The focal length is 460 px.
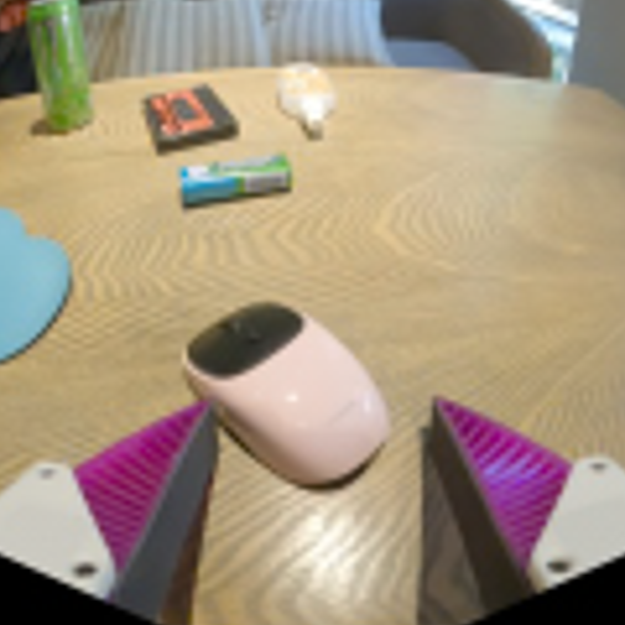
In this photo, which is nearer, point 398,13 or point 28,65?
point 28,65

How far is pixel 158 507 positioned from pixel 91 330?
17.7 cm

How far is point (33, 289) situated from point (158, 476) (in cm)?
21.2

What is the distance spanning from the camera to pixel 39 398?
0.683ft

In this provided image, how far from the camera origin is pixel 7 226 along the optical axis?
301 mm

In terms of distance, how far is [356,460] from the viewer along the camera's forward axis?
183 mm

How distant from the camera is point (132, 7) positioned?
103.6cm

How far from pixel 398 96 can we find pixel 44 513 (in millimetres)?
517

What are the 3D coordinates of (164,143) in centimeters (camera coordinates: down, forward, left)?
(-14.7, 37.1, 13.4)

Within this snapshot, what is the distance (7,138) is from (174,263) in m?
0.335

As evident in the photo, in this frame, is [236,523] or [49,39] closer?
[236,523]

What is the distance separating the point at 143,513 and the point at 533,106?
58.9cm

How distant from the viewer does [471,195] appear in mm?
340

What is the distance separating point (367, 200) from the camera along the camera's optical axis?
1.082 ft

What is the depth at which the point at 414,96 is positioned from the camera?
0.477 meters

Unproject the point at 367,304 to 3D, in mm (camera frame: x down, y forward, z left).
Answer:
(-4, 261, -31)

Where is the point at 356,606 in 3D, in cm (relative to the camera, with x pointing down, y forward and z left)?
(12.0, 15.2, -1.7)

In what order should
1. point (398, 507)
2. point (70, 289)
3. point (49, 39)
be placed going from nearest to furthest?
point (398, 507) → point (70, 289) → point (49, 39)

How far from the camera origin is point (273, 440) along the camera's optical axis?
18.1 cm

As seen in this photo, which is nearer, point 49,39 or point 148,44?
point 49,39

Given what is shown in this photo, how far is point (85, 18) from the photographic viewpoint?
1.114 meters

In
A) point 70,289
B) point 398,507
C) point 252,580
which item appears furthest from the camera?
point 70,289

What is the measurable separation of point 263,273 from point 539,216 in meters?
0.219
